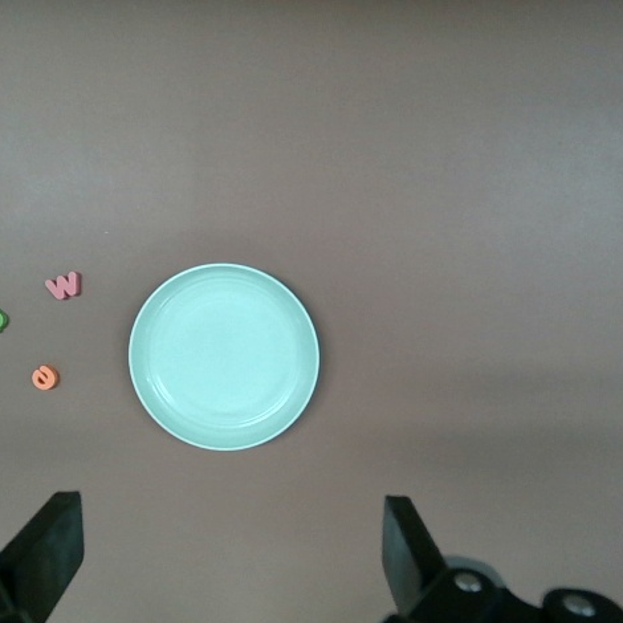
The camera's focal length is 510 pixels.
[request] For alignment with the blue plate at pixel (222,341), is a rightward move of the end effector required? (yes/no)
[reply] No
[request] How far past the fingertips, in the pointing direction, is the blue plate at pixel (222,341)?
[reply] 0.390m
